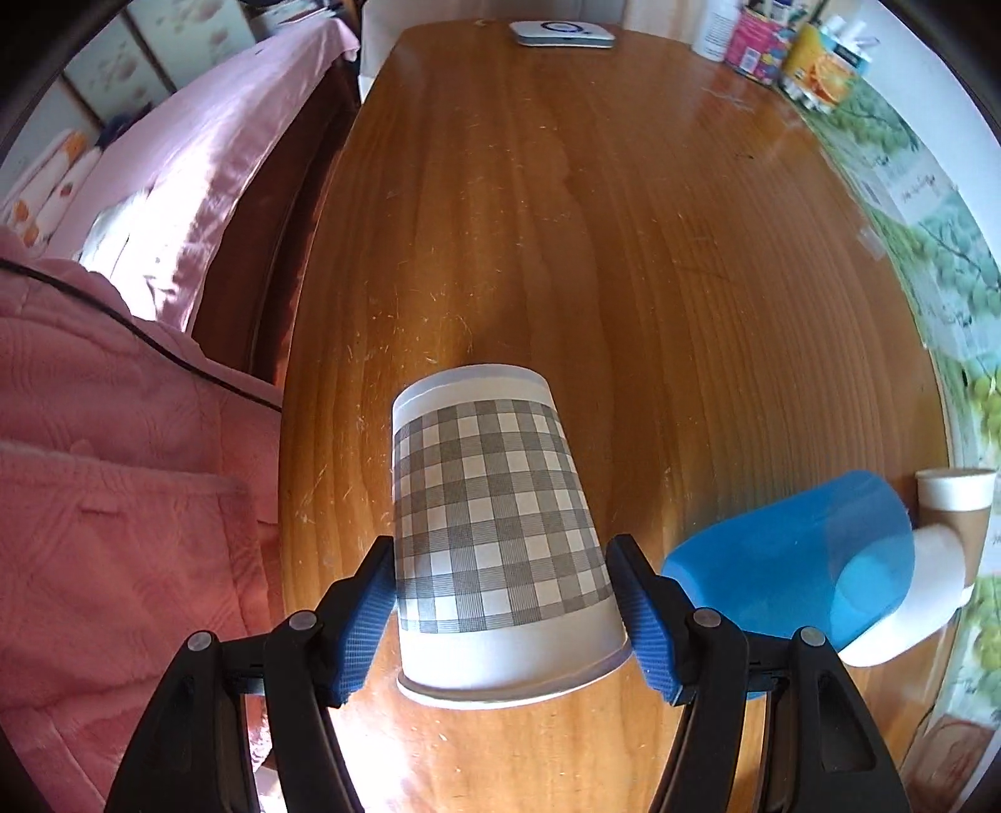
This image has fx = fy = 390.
- the checkered cup near 508,613 - width: 52 millimetres
- shallower of the blue cup near 825,557 and the checkered cup near 508,613: the checkered cup
